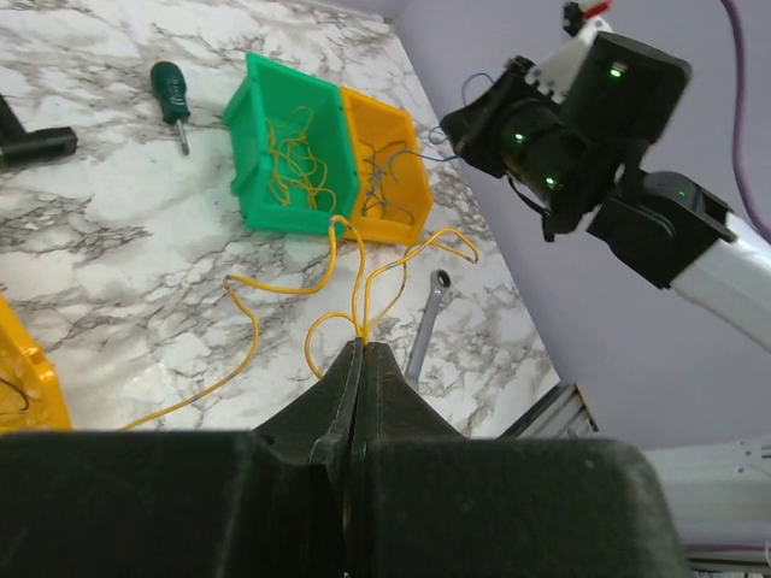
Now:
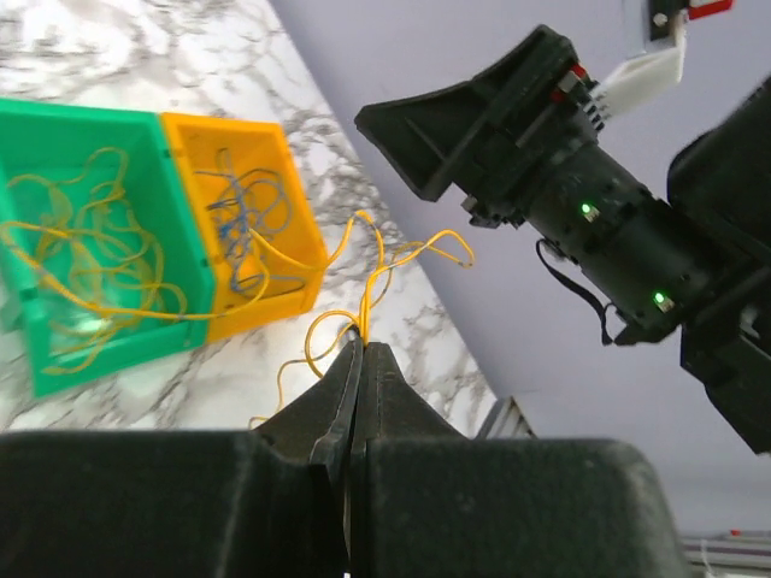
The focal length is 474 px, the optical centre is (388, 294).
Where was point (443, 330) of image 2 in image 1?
[517, 308]
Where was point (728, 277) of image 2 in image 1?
moved
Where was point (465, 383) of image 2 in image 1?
[532, 355]
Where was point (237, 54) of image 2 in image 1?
[382, 81]
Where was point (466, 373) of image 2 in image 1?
[534, 348]
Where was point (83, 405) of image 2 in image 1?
[265, 251]
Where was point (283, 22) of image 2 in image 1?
[414, 68]
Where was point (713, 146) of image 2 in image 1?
moved
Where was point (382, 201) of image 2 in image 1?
[474, 200]
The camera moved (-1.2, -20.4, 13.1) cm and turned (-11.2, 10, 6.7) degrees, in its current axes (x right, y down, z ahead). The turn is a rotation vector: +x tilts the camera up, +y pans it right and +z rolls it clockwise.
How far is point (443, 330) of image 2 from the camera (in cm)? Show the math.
In image 1: (517, 308)
Lens distortion: small
Without the rotation = (517, 308) rotated by (11.2, -10, -6.7) degrees = (428, 205)
Parallax in y = 205 - 330 = -125 px
Pixels from centre = 205 - 294 = -89 px
Depth = (focal length * move down - pixels from centre * move ahead) / parallax = (474 * (-20.4) - (-89) * 13.1) / (-125) = (-9669.6 - (-1165.9)) / (-125) = -8503.7 / (-125) = 68.0 cm
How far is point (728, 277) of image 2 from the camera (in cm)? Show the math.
In image 1: it moved, so can't triangulate
Estimated depth ≈ 22.5 cm
